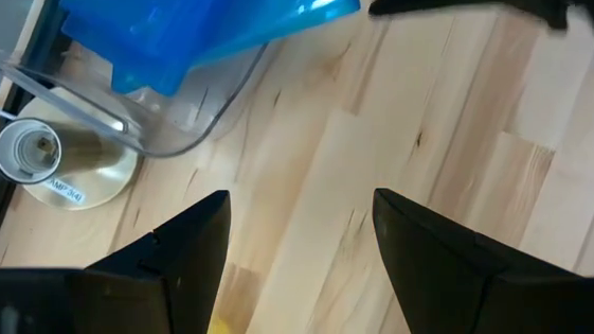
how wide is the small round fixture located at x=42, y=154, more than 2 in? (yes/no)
yes
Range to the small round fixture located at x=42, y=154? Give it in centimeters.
21.4 cm
